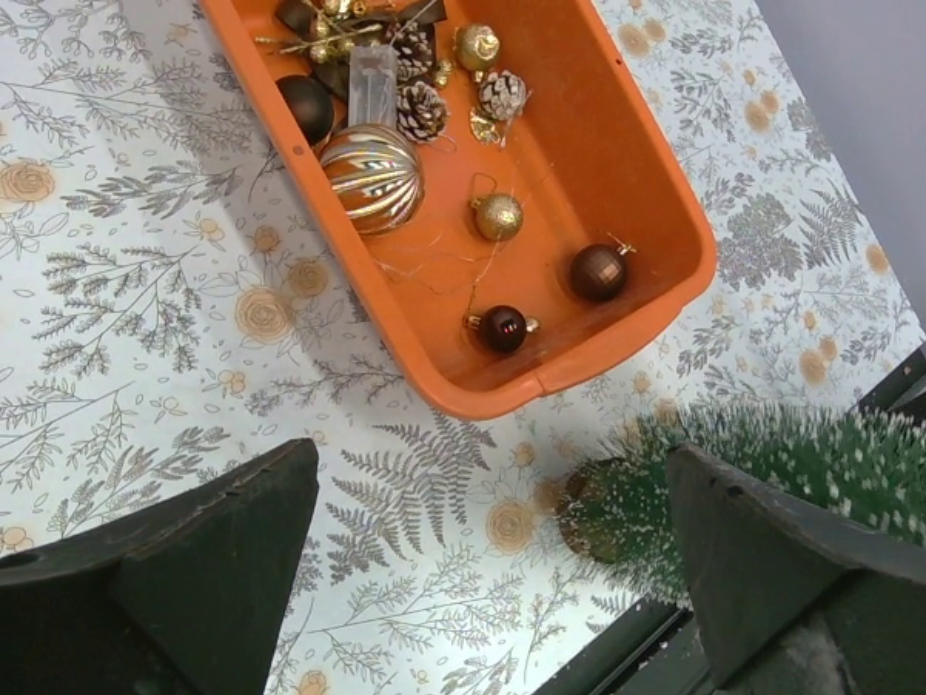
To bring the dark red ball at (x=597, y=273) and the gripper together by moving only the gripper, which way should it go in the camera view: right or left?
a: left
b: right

b

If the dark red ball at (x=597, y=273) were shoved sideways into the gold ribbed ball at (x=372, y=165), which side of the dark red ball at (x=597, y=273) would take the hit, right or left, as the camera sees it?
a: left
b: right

a

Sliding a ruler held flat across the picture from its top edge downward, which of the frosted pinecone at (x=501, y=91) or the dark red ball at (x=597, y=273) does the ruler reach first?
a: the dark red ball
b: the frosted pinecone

b

